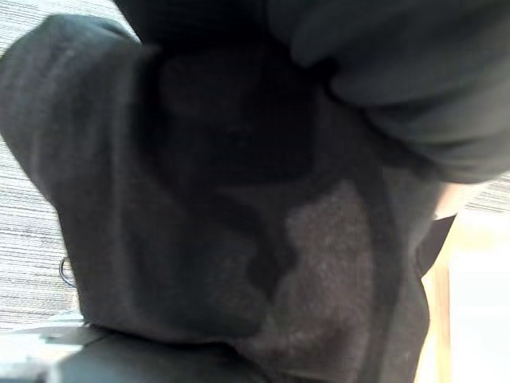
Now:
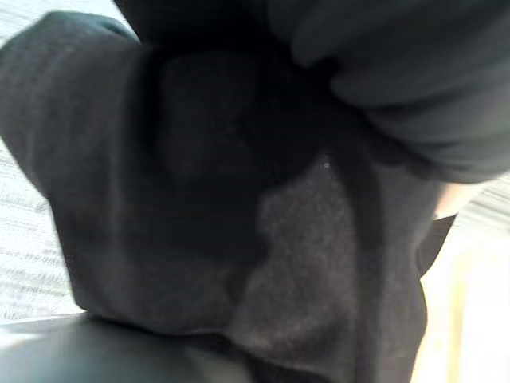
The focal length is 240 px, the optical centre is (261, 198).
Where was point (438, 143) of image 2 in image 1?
on the gripper
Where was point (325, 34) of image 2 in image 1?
on the gripper
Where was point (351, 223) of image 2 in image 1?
moved
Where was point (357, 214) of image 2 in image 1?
moved
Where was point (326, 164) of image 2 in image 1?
moved
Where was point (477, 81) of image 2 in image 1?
on the gripper
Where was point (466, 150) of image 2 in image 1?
on the gripper
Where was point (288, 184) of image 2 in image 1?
moved
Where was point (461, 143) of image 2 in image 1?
on the gripper
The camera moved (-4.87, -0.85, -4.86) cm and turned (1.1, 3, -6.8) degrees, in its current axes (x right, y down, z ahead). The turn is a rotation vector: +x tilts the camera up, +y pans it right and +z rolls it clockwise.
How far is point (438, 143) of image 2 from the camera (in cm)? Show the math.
Match in image 1: it moves with the camera, so can't triangulate
Depth by eye ≈ 6.2 cm
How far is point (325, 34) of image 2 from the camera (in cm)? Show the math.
Match in image 1: it moves with the camera, so can't triangulate
Depth by eye ≈ 5.3 cm
